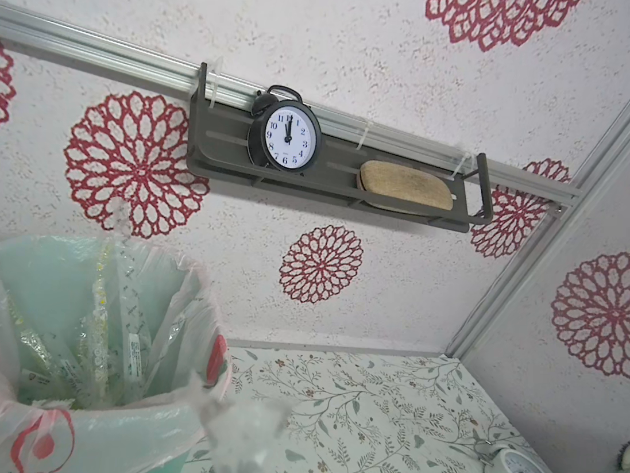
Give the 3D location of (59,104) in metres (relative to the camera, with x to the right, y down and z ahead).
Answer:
(-0.333, -0.161, 0.464)

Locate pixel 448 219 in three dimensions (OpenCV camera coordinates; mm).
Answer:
(199, -22, 649)

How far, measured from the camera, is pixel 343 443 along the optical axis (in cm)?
62.9

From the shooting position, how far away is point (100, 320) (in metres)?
0.354

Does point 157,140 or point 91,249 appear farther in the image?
point 157,140

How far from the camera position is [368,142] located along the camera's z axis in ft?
2.020

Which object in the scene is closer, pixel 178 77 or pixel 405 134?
pixel 178 77

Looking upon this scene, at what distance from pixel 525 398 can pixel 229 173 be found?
842 mm

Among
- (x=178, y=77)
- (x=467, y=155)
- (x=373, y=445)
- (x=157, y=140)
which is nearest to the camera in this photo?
(x=178, y=77)

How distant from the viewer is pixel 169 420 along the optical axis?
0.807 ft

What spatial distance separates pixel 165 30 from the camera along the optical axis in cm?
46.8

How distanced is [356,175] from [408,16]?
211mm

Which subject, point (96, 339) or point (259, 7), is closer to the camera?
point (96, 339)

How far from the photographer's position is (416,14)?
586mm

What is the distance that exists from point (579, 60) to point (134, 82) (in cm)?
70.4

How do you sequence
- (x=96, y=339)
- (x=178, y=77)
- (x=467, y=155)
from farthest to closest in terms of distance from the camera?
(x=467, y=155) > (x=178, y=77) > (x=96, y=339)

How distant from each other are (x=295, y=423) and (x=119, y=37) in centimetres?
57.8

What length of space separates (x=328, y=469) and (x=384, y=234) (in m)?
0.405

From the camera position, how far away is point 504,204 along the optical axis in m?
0.853

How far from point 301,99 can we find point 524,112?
0.433 meters

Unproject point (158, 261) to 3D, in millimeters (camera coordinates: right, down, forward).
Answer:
(-177, 26, 408)

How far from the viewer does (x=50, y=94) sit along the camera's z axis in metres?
0.456

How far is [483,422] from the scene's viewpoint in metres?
0.818
